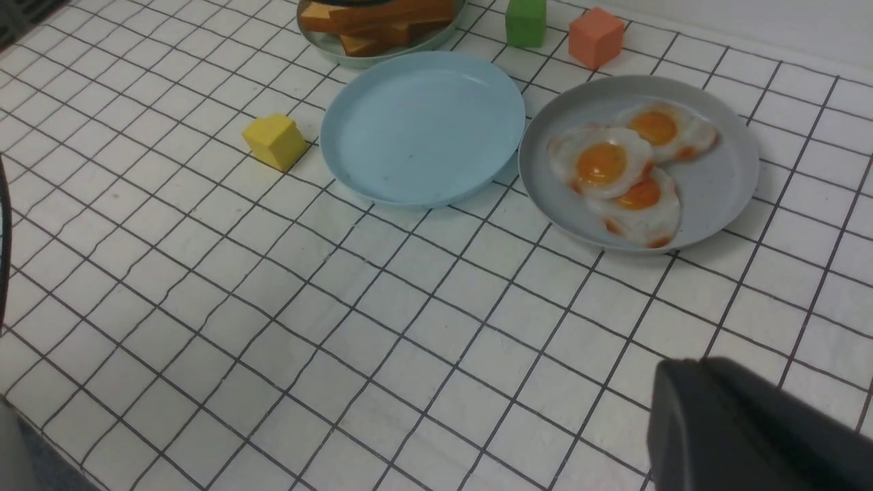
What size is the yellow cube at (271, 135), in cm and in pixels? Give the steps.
Actual size ≈ 5.0 cm
Edges: (255, 119), (296, 160)
Apparent size = √((296 - 255)² + (160 - 119)²) = 58 px
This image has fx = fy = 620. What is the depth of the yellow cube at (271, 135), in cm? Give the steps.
Distance = focal length · actual size / apparent size = 620 · 5.0 / 58 = 53.4 cm
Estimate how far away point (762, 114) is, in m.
0.532
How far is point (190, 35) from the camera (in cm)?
70.7
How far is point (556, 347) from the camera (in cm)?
44.1
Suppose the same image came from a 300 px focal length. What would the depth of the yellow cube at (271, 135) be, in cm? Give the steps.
Distance = focal length · actual size / apparent size = 300 · 5.0 / 58 = 25.9 cm
